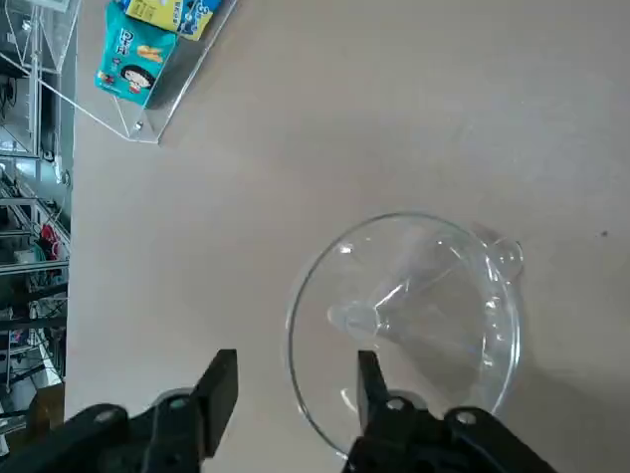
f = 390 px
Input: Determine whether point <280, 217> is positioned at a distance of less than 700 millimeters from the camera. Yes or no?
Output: yes
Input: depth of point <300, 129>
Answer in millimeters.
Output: 279 millimeters.
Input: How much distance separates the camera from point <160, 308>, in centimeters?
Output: Its depth is about 44.3 centimeters.
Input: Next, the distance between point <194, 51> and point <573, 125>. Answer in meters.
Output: I get 0.307 meters.
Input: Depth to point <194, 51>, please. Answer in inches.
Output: It's 13.6 inches away.
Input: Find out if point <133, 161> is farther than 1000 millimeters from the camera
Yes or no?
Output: no
